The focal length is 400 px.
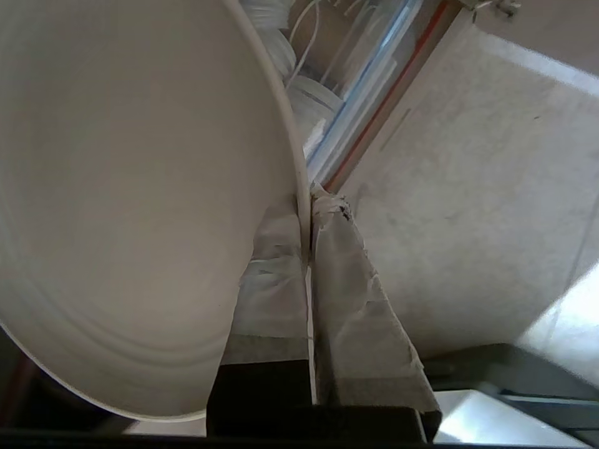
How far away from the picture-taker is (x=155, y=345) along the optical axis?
0.18 meters

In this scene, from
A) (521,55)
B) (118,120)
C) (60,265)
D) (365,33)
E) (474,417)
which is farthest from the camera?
(521,55)

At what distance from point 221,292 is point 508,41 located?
613mm

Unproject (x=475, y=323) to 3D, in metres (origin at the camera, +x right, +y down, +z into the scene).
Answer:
(0.291, 0.166, 0.688)

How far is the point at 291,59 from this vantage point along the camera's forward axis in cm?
43.4

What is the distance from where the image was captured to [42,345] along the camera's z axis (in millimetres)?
181

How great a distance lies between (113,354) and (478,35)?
0.65 m

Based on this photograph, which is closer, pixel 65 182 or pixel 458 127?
pixel 65 182

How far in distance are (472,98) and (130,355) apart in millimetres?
615

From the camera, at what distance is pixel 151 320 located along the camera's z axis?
0.619 feet

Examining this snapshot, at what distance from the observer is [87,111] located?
0.17 metres

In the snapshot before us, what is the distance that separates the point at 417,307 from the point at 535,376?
8.13 inches

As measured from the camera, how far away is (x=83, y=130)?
0.18m

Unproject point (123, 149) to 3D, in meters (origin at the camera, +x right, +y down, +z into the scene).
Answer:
(-0.080, -0.034, 0.176)

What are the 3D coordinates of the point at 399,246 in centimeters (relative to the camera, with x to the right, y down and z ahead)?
(16.9, 3.8, 70.8)

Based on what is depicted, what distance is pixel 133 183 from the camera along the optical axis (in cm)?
18.0

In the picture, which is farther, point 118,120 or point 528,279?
point 528,279

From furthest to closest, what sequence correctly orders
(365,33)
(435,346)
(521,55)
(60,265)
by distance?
(435,346) → (521,55) → (365,33) → (60,265)

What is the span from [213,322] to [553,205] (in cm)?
60.7

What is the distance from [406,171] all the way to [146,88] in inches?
22.61

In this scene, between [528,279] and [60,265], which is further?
[528,279]

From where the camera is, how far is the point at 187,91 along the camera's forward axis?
15.1 centimetres

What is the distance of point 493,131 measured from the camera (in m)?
0.63
